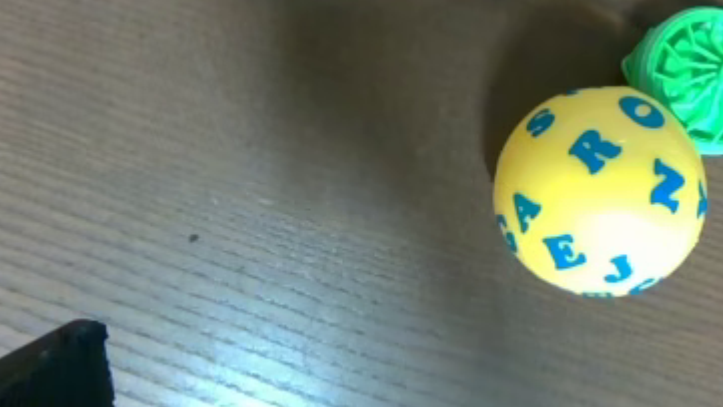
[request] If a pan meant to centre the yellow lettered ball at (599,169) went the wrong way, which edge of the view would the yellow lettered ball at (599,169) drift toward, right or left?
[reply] Right.
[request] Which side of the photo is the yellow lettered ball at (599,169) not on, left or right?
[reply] Left.
